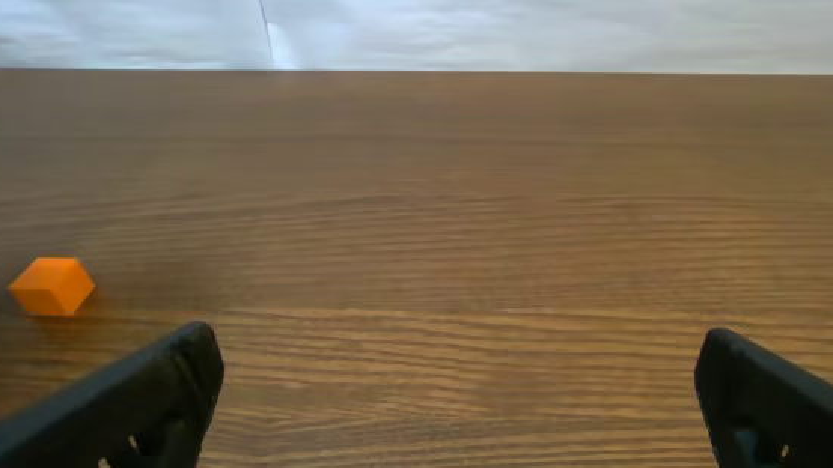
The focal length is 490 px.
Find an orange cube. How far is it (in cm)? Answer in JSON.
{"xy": [53, 286], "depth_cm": 29.7}
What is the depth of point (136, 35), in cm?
59.8
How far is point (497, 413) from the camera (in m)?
0.26
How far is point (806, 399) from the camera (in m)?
0.07
